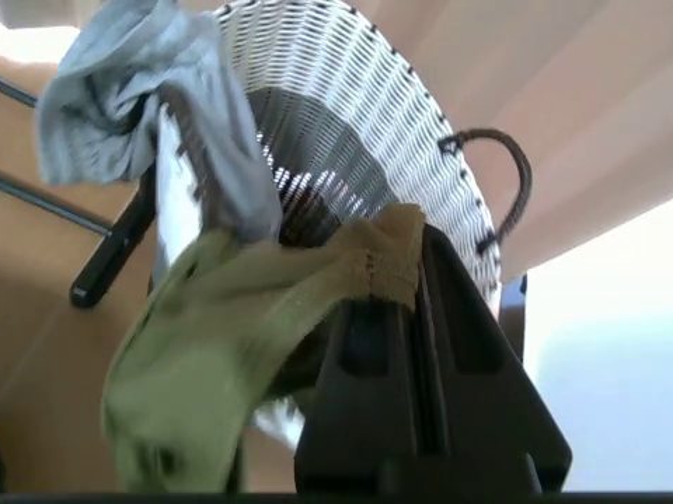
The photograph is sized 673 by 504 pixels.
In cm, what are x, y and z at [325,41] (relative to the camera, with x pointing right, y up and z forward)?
(-1.3, 27.3, 59.0)

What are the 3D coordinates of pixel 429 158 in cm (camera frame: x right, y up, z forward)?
(11.2, 11.1, 53.7)

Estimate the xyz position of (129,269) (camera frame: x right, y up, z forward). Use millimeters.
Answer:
(-319, -27, 727)

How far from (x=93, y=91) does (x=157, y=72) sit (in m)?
0.066

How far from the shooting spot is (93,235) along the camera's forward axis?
72.1cm

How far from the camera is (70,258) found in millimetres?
699

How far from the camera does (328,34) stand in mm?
583

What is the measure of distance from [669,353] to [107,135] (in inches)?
30.75

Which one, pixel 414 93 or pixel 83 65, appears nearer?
pixel 83 65

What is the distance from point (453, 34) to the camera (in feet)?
2.185

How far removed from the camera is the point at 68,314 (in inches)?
26.44

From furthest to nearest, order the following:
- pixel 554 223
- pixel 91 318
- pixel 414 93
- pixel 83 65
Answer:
pixel 554 223 > pixel 91 318 > pixel 414 93 > pixel 83 65

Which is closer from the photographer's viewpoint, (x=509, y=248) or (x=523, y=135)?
(x=523, y=135)

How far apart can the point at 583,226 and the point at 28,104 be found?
986 millimetres

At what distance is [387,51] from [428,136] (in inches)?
4.69

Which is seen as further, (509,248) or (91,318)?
(509,248)

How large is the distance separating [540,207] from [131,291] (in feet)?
2.421

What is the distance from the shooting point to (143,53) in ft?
1.115

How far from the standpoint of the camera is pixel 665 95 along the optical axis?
0.620m

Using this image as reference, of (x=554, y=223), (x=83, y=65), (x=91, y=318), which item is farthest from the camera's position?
(x=554, y=223)

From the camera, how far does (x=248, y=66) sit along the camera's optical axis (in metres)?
0.568

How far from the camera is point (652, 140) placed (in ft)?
2.194

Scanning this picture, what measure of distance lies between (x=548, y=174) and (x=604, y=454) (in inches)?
18.61
